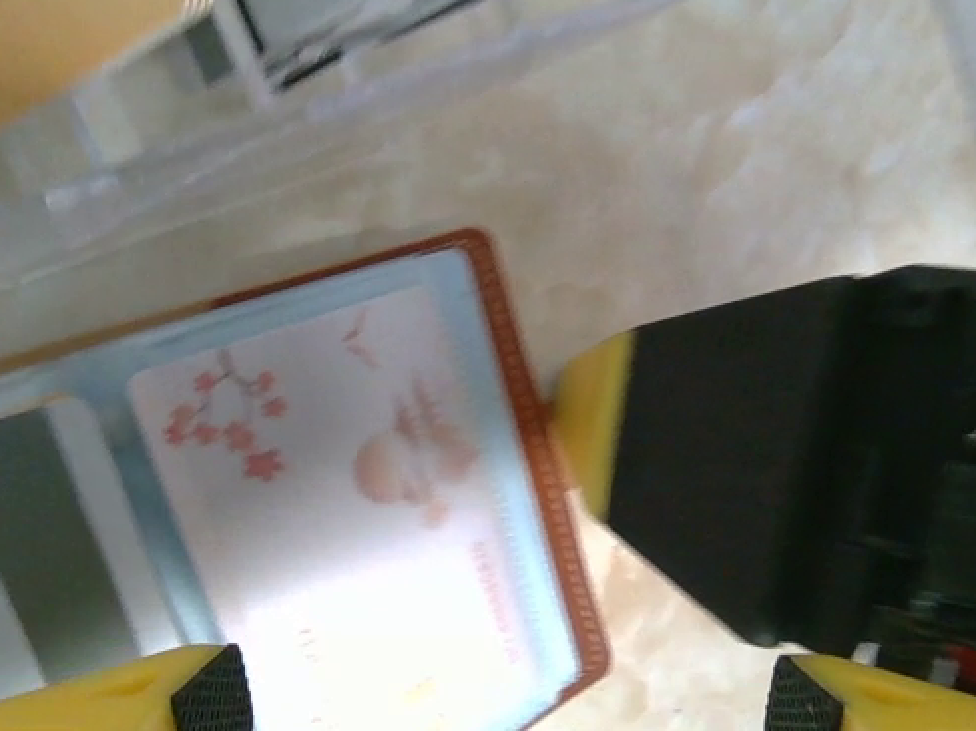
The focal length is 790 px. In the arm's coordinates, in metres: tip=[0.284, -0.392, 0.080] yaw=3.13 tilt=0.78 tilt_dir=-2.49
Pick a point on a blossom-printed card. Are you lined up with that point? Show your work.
Blossom-printed card: pixel (377, 518)
Where the gripper would land if it went straight down: (321, 600)
Offset right in the image ≈ 0.011 m
Offset up in the image ≈ 0.013 m
Image right, in the arm's axes = (cos(yaw), sin(yaw)) = (cos(3.13), sin(3.13)) = (-1.000, 0.012)
Image up, in the arm's axes = (-sin(yaw), cos(yaw)) = (-0.012, -1.000)
Move = offset right · image right + offset up · image up = 0.011 · (-1.000, 0.012) + 0.013 · (-0.012, -1.000) = (-0.011, -0.013) m
Target = tip + move = (0.284, -0.392) + (-0.011, -0.013) = (0.273, -0.405) m
Distance to move = √((-0.011)² + (-0.013)²) = 0.017 m
Lined up (within 0.02 m)? 0.017 < 0.02, so yes
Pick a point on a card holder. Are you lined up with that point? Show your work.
Card holder: pixel (528, 415)
Where the gripper would land if it went straight down: (321, 600)
Offset right in the image ≈ 0.049 m
Offset up in the image ≈ 0.032 m
Image right, in the arm's axes = (cos(yaw), sin(yaw)) = (cos(3.13), sin(3.13)) = (-1.000, 0.012)
Image up, in the arm's axes = (-sin(yaw), cos(yaw)) = (-0.012, -1.000)
Move = offset right · image right + offset up · image up = 0.049 · (-1.000, 0.012) + 0.032 · (-0.012, -1.000) = (-0.049, -0.031) m
Target = tip + move = (0.284, -0.392) + (-0.049, -0.031) = (0.235, -0.423) m
Distance to move = √((-0.049)² + (-0.031)²) = 0.058 m
Lined up (within 0.02 m)? 0.058 ≥ 0.02, so no
